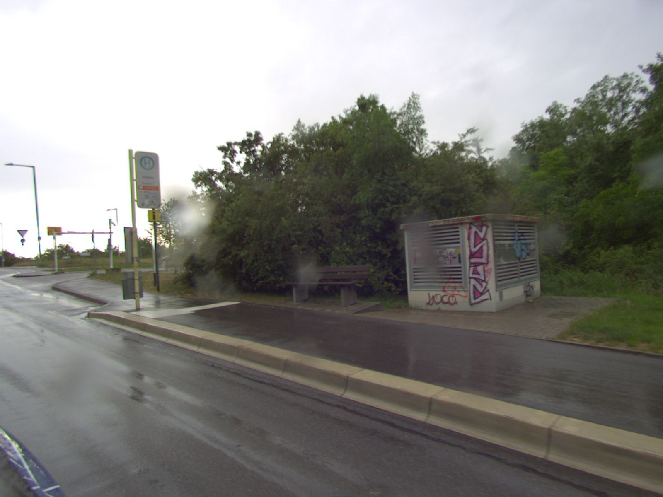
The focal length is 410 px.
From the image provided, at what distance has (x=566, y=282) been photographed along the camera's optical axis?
10898mm

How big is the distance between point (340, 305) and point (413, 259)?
202 cm

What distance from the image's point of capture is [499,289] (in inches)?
311

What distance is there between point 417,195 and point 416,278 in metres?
2.14

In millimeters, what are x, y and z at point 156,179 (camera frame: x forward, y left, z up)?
(10187, 4234, 1642)

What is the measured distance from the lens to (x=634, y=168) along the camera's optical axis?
18.2 metres

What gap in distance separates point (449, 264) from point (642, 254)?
8.82 meters

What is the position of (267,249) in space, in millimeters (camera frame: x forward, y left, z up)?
(10468, 1598, -11)

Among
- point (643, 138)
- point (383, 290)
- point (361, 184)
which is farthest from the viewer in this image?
point (643, 138)

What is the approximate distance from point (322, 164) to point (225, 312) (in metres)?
6.18

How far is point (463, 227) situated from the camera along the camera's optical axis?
27.1 feet

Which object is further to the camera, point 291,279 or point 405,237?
point 291,279

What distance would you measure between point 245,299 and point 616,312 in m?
7.64

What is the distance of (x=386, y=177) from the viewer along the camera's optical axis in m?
11.6

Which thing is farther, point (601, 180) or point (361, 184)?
point (601, 180)

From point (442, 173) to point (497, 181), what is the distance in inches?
73.7

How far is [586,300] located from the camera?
8.63 meters

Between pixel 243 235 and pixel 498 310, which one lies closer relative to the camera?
pixel 498 310

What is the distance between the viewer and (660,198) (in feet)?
43.9

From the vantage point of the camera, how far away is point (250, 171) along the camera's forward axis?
15.2m

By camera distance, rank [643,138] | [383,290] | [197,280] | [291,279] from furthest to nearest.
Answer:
[643,138]
[197,280]
[383,290]
[291,279]

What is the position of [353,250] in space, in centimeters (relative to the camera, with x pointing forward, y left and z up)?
(1076, -57, -5)

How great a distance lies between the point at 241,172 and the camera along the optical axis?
1537 centimetres
